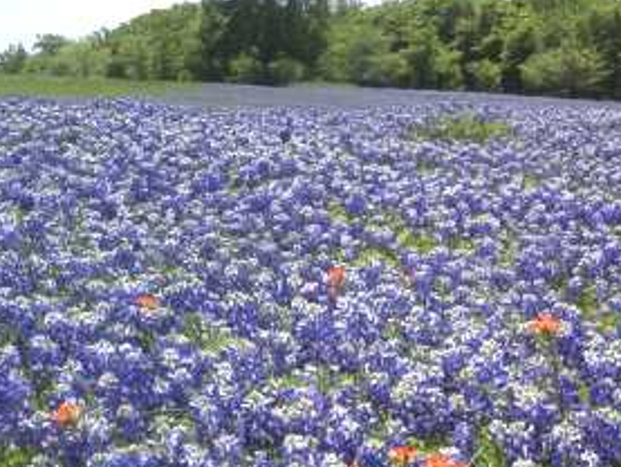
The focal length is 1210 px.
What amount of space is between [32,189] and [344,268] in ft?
16.3

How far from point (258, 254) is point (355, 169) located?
4.88m

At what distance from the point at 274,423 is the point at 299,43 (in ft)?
158

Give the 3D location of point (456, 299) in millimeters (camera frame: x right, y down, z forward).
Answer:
(1253, 568, 10316)

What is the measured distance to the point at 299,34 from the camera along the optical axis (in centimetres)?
5420

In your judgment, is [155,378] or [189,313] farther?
[189,313]

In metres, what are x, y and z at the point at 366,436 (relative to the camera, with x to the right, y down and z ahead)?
(0.34, 1.21, 7.21)

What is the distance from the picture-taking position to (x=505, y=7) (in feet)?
222

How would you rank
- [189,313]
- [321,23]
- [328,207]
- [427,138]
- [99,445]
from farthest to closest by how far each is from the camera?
[321,23]
[427,138]
[328,207]
[189,313]
[99,445]

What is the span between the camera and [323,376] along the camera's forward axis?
835 cm

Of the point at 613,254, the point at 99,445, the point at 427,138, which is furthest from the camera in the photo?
the point at 427,138

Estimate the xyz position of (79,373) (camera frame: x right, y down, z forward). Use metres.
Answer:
(-1.53, 0.93, 8.18)

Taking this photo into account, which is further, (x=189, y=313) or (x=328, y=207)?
(x=328, y=207)

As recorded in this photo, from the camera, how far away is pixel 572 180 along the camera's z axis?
16.2 metres

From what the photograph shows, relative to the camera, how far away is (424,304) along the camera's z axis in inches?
398

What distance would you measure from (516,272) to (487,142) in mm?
9328

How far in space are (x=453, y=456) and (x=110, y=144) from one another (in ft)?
38.2

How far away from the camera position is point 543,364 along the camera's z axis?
27.7 ft

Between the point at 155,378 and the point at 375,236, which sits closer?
the point at 155,378

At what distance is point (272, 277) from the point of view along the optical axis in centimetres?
1078

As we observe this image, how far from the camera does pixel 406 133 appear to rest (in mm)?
21600

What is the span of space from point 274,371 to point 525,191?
281 inches

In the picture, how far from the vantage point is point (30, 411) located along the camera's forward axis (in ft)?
25.3
